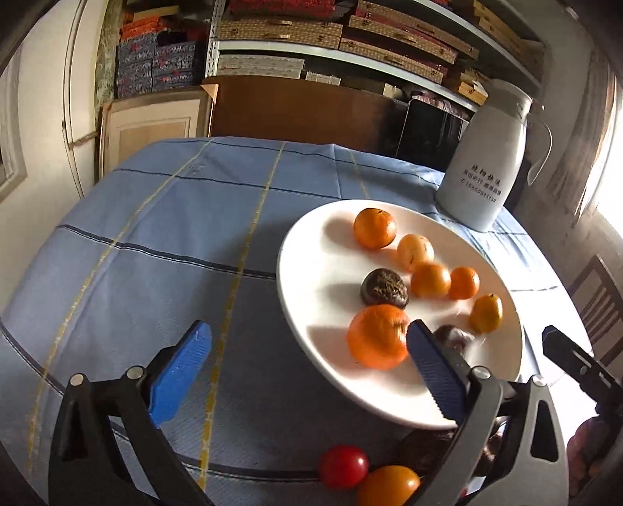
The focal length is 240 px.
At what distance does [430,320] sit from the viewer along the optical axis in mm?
197

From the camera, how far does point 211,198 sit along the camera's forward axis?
291 millimetres

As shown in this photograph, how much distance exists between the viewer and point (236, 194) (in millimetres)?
309

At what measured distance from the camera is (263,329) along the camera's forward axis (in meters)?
0.175

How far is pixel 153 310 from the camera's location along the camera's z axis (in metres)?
0.164

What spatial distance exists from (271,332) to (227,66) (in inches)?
45.98

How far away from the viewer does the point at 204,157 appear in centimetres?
38.5

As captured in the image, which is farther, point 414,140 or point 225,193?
point 414,140

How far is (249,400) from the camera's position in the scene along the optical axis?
5.25 inches

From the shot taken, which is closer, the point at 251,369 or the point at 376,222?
the point at 251,369

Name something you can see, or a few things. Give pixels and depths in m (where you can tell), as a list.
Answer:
- tabletop (156, 241): 0.218 m
- red fruit (345, 466)
- white plate (308, 296): 0.188 m

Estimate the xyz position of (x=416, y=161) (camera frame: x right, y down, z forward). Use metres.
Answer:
(0.524, -0.459, 1.006)

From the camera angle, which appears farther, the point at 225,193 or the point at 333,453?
the point at 225,193

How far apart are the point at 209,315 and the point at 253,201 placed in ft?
0.566

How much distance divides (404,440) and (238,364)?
125 millimetres

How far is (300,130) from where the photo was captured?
0.992 m

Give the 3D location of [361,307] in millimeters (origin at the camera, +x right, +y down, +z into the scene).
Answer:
(46, 43, 198)

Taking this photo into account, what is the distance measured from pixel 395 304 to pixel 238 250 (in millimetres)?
155
